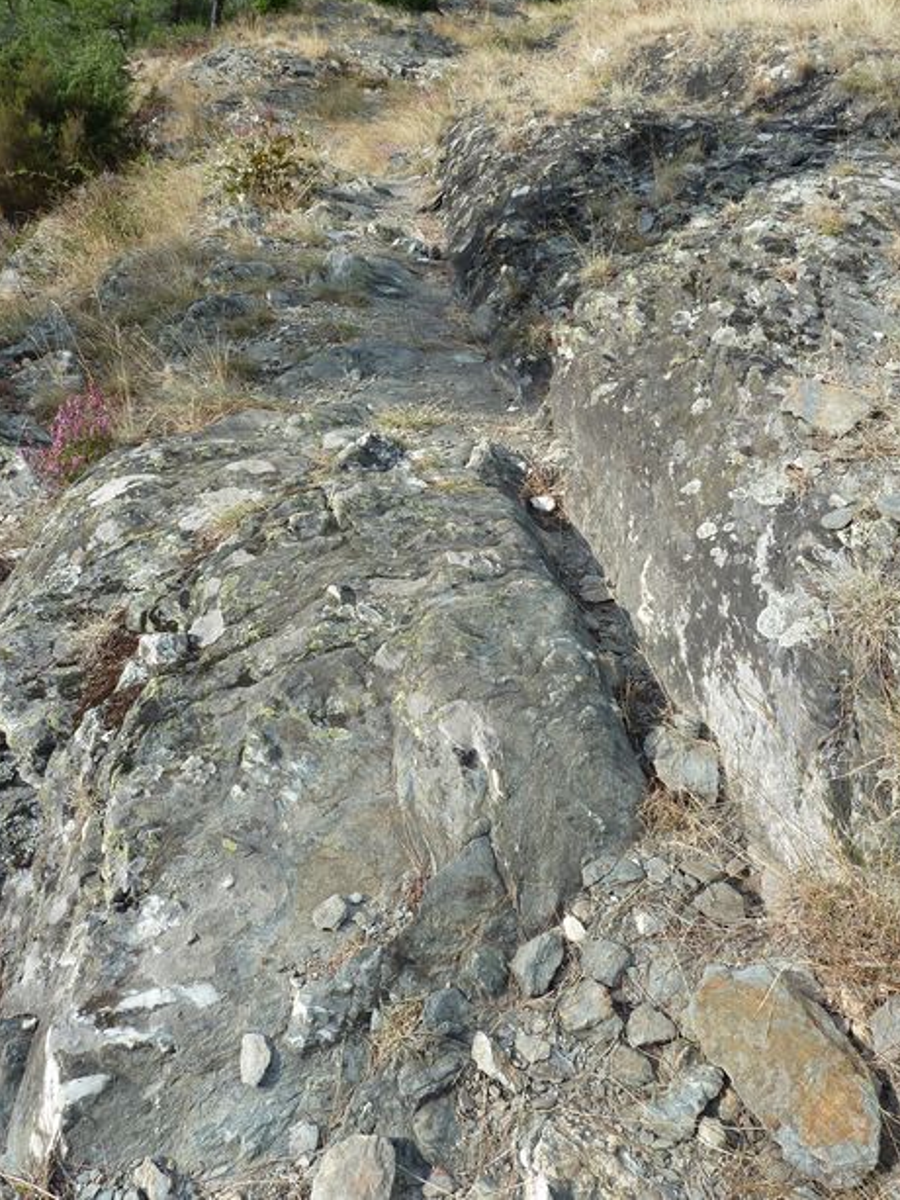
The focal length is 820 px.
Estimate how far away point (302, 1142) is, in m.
2.03
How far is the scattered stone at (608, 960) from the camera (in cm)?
224.8
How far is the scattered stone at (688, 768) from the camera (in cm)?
270.1
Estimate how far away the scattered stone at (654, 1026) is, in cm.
210.7
